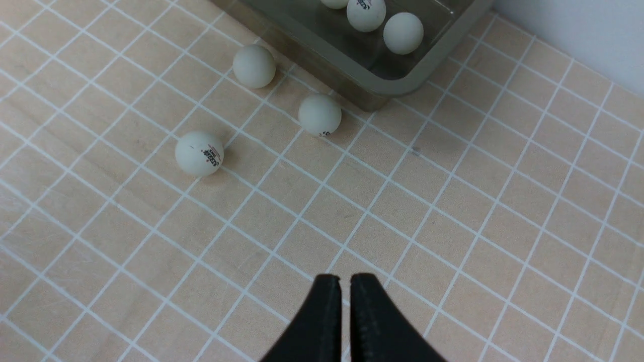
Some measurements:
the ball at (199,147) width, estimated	0.039 meters.
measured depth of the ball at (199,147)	0.381 meters.
